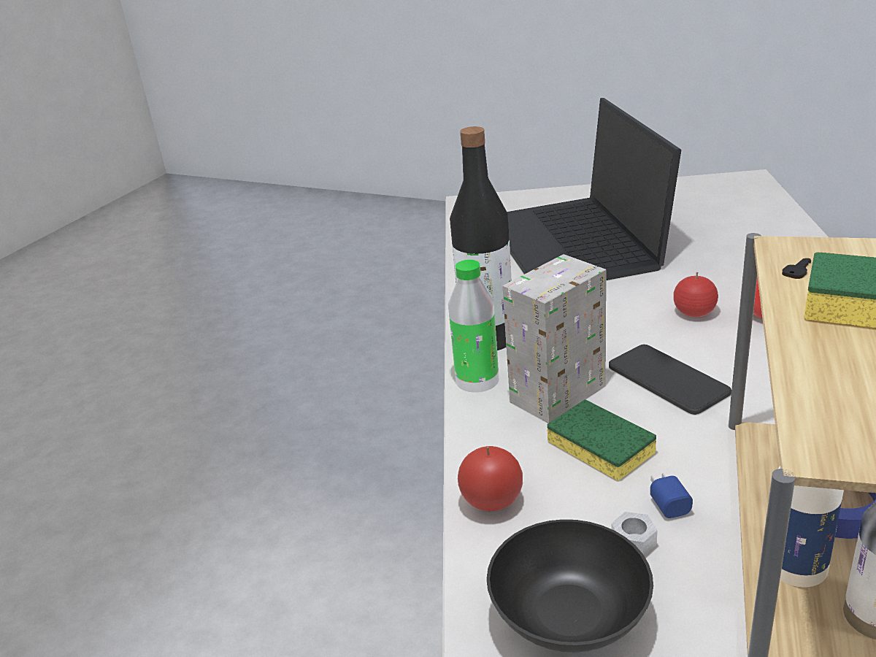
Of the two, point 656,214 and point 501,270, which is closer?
point 501,270

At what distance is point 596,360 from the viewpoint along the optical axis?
3.434 feet

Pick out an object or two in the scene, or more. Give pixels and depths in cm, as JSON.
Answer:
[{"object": "sponge", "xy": [601, 439], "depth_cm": 95.0}, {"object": "laptop", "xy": [613, 206], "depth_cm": 147.7}]

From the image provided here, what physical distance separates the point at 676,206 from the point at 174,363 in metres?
2.10

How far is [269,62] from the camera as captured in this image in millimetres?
4241

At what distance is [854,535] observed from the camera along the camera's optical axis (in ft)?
2.67

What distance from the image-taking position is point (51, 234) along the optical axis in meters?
4.29

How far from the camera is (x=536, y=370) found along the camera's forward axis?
1000 millimetres

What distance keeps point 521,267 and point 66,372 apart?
7.527 ft

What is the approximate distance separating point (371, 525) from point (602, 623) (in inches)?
61.54

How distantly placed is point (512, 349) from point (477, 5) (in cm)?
294.9

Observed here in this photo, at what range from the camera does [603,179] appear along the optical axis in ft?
4.96

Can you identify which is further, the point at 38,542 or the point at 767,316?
the point at 38,542

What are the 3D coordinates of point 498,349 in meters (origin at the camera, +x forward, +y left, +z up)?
(1.177, -0.084, -0.029)

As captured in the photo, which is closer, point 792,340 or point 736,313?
point 792,340

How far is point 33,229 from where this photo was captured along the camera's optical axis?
13.830 feet

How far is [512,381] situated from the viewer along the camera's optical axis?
1.05 metres

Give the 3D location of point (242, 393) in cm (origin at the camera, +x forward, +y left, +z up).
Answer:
(287.3, 65.7, -22.0)
